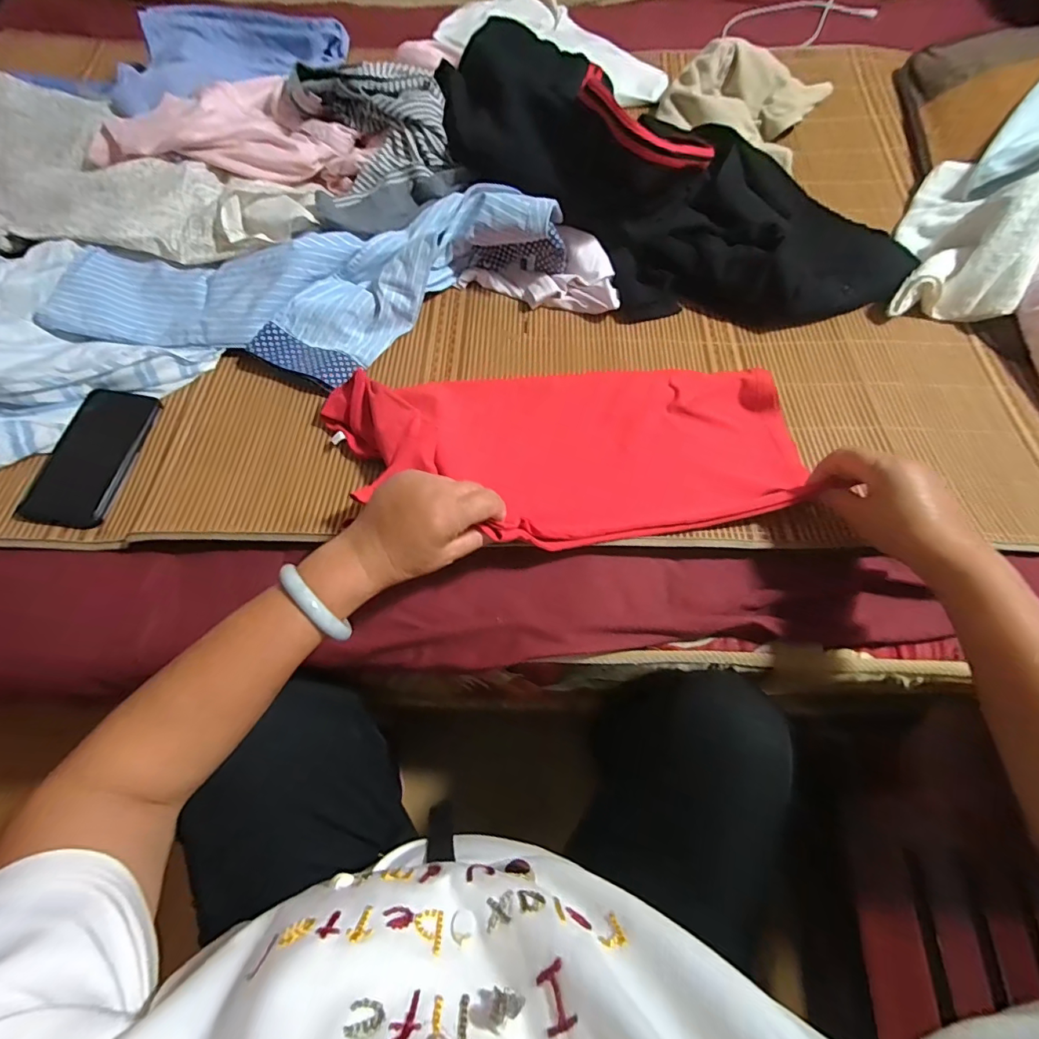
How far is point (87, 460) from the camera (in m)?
0.496
